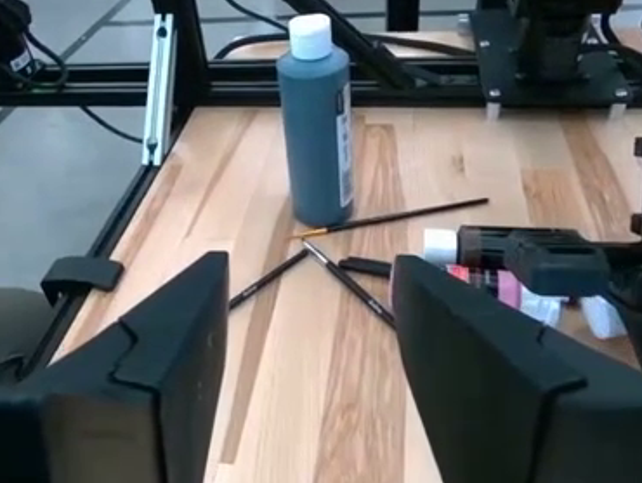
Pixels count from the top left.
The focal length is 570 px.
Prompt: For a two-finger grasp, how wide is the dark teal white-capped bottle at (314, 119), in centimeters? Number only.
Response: 4.6

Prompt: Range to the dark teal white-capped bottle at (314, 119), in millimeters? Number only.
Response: 386

